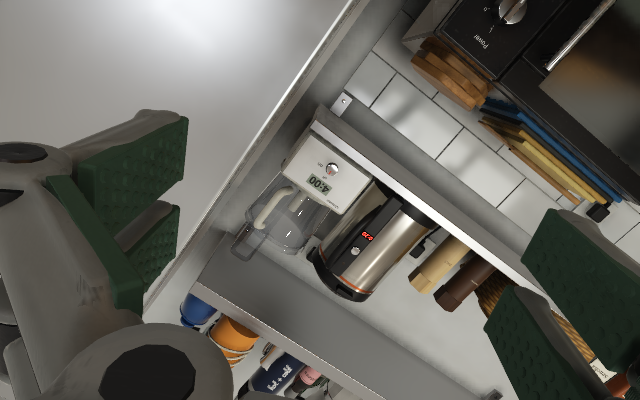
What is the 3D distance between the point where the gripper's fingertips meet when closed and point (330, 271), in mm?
714

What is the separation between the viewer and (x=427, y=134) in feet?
3.092

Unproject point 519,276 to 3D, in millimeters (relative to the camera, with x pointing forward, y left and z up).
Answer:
(787, -404, -155)

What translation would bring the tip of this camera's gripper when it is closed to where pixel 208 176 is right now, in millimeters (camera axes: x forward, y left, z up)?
(240, 116, 33)

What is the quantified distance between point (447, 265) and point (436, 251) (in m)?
0.037

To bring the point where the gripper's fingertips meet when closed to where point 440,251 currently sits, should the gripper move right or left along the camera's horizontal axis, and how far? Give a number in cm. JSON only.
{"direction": "right", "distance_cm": 24.9}

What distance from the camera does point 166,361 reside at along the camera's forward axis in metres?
0.038

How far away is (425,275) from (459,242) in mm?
103

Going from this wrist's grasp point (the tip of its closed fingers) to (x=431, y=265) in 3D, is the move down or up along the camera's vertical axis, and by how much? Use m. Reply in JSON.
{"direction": "down", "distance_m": 0.131}

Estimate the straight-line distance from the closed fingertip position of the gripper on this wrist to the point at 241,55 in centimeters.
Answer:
25.4

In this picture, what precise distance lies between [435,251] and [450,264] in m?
0.041

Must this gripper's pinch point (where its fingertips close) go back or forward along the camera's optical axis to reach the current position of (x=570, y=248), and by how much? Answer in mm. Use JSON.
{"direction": "back", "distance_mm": 22}

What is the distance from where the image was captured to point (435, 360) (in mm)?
1184

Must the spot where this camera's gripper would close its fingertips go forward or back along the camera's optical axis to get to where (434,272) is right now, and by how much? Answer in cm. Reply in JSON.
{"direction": "forward", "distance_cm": 70.8}

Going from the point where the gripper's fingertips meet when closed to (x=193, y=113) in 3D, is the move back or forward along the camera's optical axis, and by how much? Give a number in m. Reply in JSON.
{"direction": "forward", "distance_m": 0.220}

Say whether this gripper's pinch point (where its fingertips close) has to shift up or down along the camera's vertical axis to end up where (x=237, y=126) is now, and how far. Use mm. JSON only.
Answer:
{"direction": "up", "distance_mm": 77}

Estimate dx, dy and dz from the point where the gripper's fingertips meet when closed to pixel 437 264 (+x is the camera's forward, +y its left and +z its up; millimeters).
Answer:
(704, -242, -127)

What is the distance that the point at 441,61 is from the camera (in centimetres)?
61.3

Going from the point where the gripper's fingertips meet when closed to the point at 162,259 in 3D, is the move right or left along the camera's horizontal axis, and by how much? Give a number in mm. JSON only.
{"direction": "left", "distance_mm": 60}

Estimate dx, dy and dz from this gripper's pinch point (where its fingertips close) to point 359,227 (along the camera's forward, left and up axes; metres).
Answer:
(0.654, -0.069, -0.045)
